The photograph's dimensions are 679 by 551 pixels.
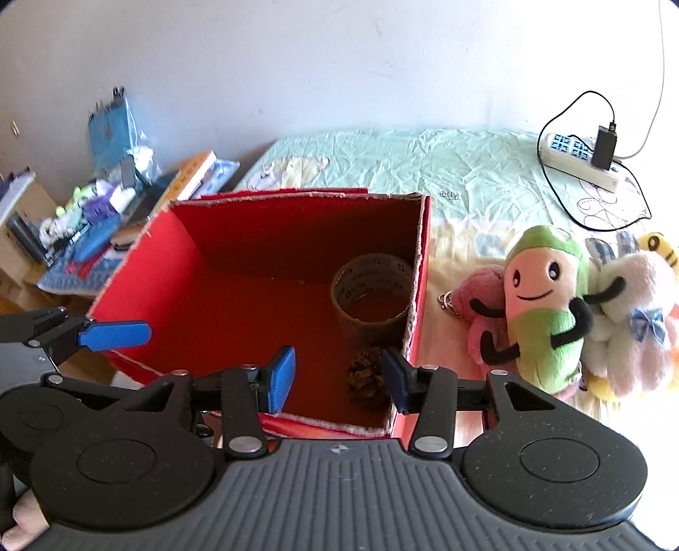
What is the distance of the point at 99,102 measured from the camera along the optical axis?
2.200 feet

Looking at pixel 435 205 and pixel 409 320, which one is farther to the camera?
pixel 435 205

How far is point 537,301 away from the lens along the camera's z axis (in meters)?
0.200

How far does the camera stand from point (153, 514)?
0.106 ft

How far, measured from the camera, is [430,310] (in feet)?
1.078

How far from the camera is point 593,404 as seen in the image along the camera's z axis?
0.215 m

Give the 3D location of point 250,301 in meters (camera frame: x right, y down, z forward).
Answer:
(-0.114, 0.034, 0.384)

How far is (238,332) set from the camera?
357mm

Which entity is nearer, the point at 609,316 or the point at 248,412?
the point at 248,412

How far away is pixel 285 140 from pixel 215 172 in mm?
180

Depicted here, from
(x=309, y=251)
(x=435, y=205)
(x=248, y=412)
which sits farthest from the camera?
(x=435, y=205)

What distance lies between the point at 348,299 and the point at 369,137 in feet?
1.391

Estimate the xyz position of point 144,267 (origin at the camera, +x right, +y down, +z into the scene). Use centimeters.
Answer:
(-22.1, -0.8, 30.8)

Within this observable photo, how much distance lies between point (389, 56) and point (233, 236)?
46.5 cm

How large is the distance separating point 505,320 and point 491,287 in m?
0.034

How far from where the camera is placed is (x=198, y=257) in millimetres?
396

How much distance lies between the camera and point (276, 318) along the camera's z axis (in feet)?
1.179

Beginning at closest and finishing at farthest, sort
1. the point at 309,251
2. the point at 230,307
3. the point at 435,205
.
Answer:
the point at 309,251 → the point at 230,307 → the point at 435,205

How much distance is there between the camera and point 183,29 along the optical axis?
1.632 ft

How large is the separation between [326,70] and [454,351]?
1.904 ft

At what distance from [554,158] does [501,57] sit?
0.219 metres

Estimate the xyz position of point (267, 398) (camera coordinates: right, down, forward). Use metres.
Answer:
(-0.023, 0.038, 0.091)

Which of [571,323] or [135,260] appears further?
[135,260]
